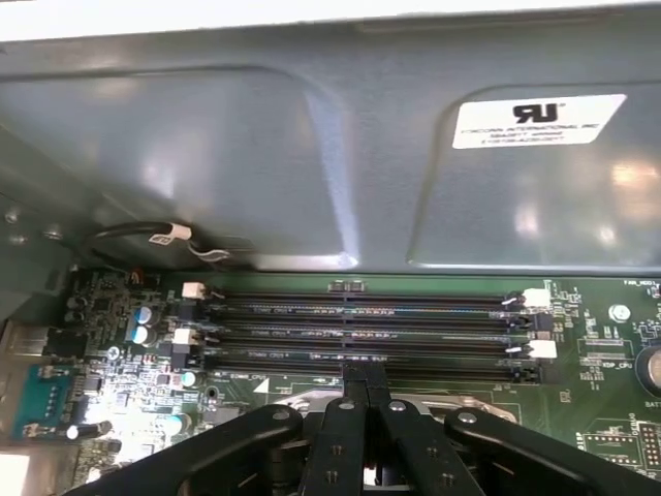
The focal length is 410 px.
Which is closer to where the photo was taken from, the surface at x=94, y=332 or the surface at x=305, y=479?
surface at x=305, y=479
Looking at this photo, is the surface at x=229, y=115 or the surface at x=185, y=180 farther from where the picture was taken?
surface at x=185, y=180
How far back from the lens is the surface at x=112, y=192 (centimetres)?
13.2
i need the depth for the surface at x=388, y=441
Use centimetres.
10.2
What depth would a depth sensor at the camera report for the surface at x=607, y=160 (centimetres)?
9.6
